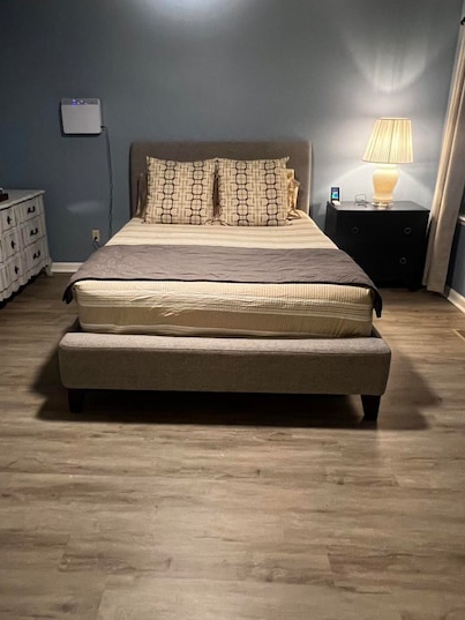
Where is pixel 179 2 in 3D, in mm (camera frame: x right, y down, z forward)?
(-433, -2491, 3609)

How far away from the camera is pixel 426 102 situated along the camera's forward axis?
3.90 meters

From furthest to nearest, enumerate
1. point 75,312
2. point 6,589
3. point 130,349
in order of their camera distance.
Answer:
point 75,312
point 130,349
point 6,589

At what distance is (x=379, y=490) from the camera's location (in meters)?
1.92

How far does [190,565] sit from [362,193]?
3429 mm

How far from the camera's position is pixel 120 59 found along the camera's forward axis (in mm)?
3770

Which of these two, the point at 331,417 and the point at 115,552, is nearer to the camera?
the point at 115,552

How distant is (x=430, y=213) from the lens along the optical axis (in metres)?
3.89

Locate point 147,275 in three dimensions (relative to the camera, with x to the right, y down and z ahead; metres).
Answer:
(-0.42, -0.17, 2.25)

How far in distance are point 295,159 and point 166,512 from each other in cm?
310

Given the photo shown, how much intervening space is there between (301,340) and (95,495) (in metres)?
1.12

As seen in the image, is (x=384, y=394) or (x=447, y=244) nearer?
(x=384, y=394)

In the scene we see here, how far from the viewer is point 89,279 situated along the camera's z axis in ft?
7.26

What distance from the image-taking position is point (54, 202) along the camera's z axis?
4.16m

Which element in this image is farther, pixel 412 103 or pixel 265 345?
pixel 412 103

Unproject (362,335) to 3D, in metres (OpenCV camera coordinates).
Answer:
(0.61, 0.11, 2.27)

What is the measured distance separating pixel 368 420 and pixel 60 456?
1440mm

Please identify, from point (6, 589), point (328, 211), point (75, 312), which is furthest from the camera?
point (328, 211)

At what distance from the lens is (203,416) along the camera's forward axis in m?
2.31

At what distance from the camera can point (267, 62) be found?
3.79 m

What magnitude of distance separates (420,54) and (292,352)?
3.03m

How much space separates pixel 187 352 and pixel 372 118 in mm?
2896

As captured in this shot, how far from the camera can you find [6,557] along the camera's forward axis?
156 cm
